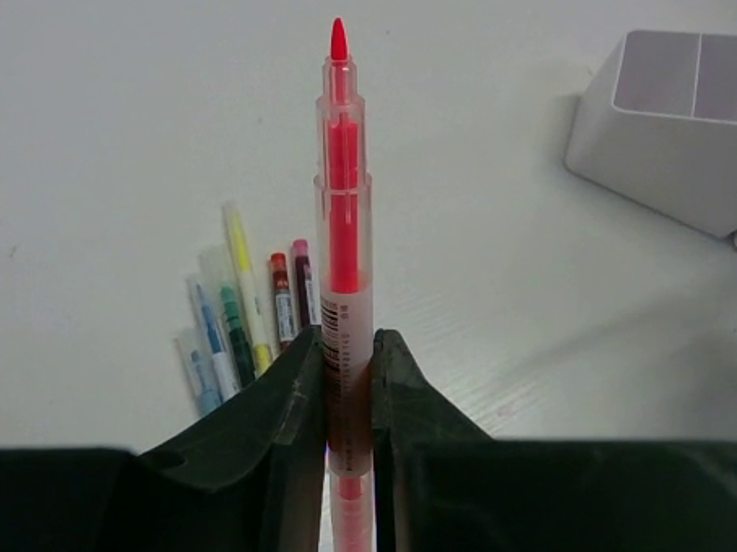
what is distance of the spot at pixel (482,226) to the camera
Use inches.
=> The estimated depth of the spot at pixel (482,226) from the camera is 17.3 inches.
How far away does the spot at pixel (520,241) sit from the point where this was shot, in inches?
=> The distance from the camera to the spot at pixel (520,241) is 17.4 inches.
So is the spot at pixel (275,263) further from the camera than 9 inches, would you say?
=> yes
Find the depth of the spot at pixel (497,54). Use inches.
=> Along the camera's viewing axis, the spot at pixel (497,54) is 20.7 inches out.
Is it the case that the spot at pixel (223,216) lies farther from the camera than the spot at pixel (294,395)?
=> yes
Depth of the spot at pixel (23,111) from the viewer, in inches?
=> Along the camera's viewing axis, the spot at pixel (23,111) is 15.8 inches out.
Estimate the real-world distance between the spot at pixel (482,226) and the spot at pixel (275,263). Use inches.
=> The straight-line distance between the spot at pixel (482,226) and the spot at pixel (275,263) is 5.9 inches.
